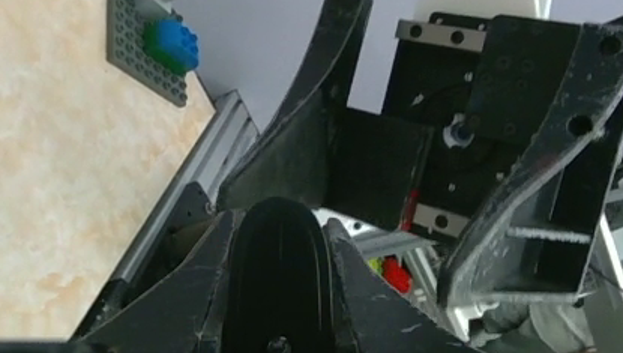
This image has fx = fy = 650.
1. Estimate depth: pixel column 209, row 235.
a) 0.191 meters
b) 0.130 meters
b
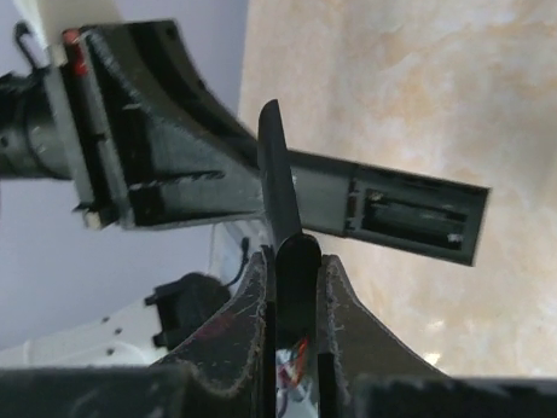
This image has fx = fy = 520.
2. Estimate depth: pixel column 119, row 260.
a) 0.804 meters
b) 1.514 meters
a
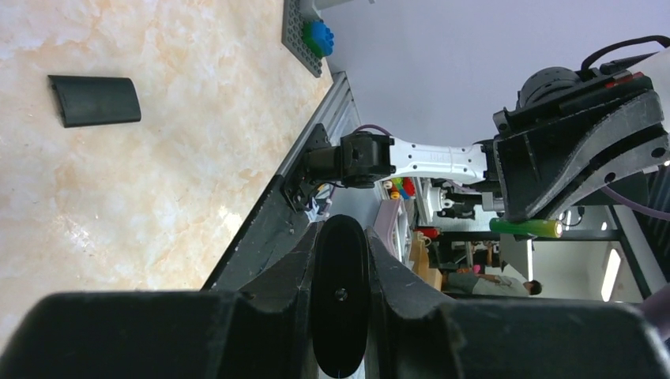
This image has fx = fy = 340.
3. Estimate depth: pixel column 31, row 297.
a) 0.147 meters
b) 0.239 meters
b
